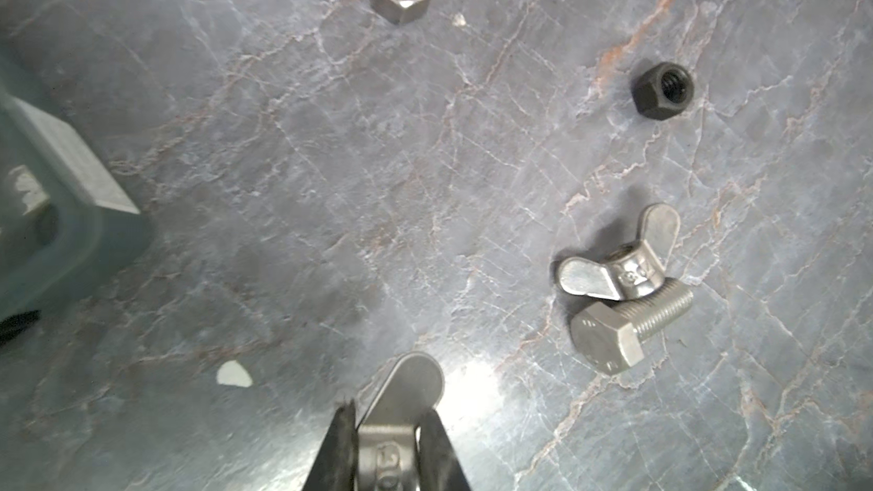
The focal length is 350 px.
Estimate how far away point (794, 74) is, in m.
0.184
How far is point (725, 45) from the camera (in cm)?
17.7
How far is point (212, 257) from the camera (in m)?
0.131
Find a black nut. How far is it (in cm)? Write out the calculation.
Pixel: (664, 87)
Opposite edges: (651, 68), (674, 115)
Apparent span = √((674 − 651)² + (115 − 68)²) = 52 px
True span ≈ 2.2 cm
Distance = focal length × true span / apparent span = 350 × 2.2 / 52 = 14.8 cm
